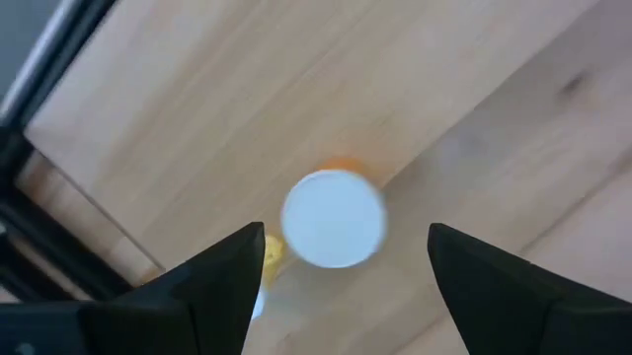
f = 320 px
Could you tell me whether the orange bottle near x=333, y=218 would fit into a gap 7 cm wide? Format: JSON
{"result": true}

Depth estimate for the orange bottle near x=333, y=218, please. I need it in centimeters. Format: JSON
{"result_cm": 14.3}

